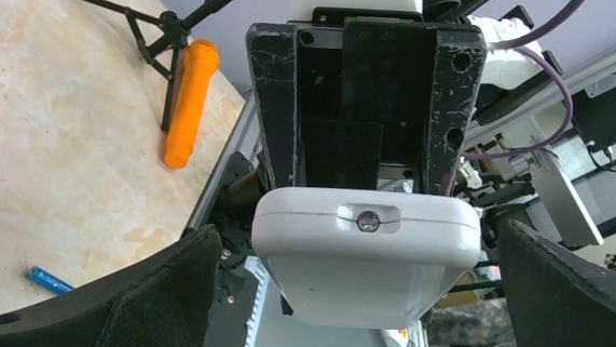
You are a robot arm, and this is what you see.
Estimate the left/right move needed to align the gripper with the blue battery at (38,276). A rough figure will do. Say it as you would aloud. left by twenty-four centimetres
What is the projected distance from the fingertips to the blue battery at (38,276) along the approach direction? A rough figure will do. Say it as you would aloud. eight centimetres
